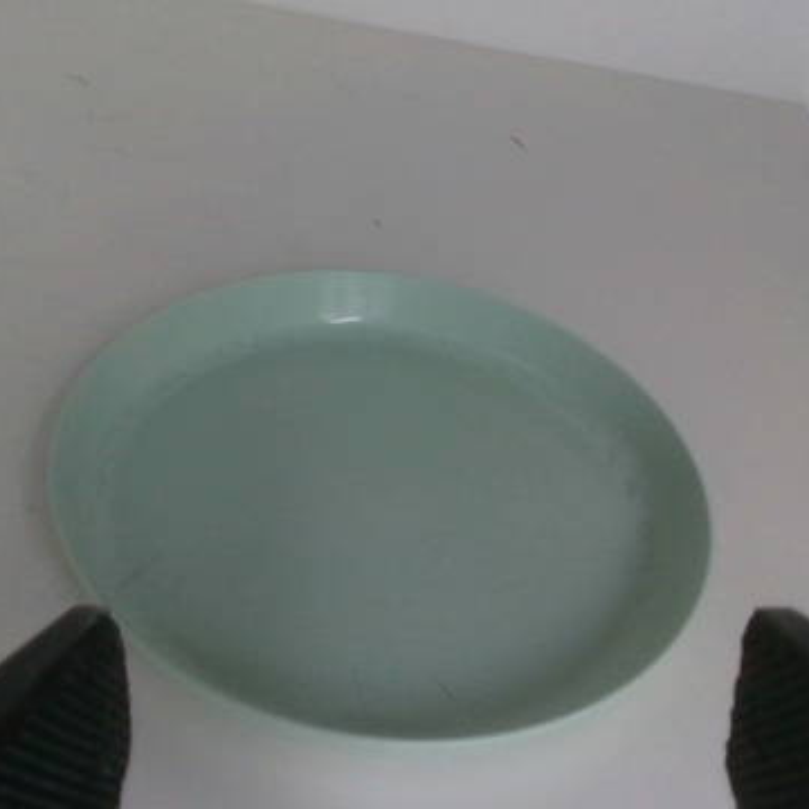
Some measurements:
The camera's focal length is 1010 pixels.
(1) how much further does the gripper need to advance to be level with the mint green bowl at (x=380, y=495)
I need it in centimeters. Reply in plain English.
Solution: Along the tool axis, the mint green bowl at (x=380, y=495) sits beyond the tool tip by 18.3 centimeters.
